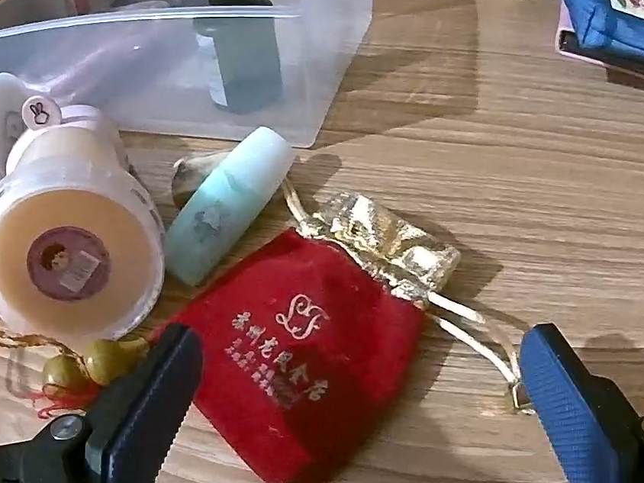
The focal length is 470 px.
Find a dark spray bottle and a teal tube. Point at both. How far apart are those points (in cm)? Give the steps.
Dark spray bottle: at (236, 37), depth ≈ 18.0 cm
Teal tube: at (225, 213), depth ≈ 17.4 cm
Gap across the image ≈ 7.2 cm
Depth gap = 18.0 - 17.4 = 0.6 cm
Distance = √(gap across the image² + depth gap²) = √(7.2² + 0.6²) = 7.2 cm
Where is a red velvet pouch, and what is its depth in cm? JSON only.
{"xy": [302, 357], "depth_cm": 13.5}
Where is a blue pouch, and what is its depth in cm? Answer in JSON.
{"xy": [632, 6], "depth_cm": 21.7}
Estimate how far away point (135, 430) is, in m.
0.071
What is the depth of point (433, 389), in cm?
13.8
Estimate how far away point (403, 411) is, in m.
0.133
